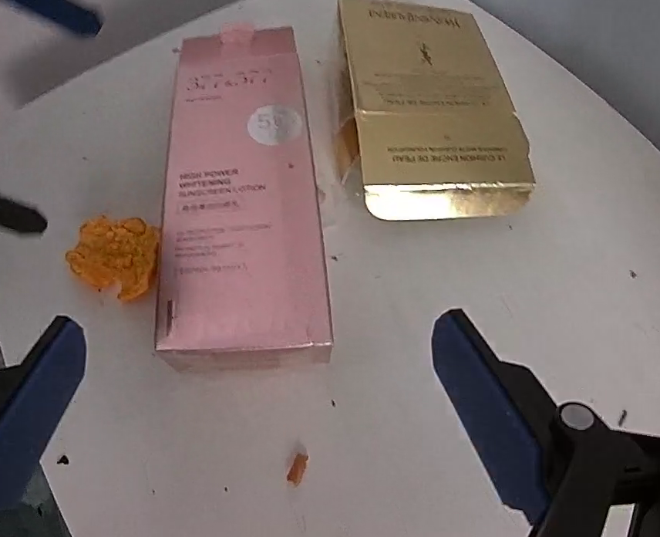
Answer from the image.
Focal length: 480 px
Please determine how far apart the gold foil box at x=432, y=116 and pixel x=338, y=342 are. Answer in a sentence.
=> In the real scene, the gold foil box at x=432, y=116 and pixel x=338, y=342 are separated by 3.9 inches, point to point.
Locate a pink cardboard carton with one point.
=> x=243, y=197
At which pixel can you see an orange peel scrap, and how far away, in inches?
=> x=116, y=256, 7.1 inches
For this image, determine the depth of pixel x=298, y=439. Answer in a sentence.
=> From the look of it, pixel x=298, y=439 is 6.5 inches from the camera.
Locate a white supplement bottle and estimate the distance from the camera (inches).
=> The camera can't see the white supplement bottle from here.
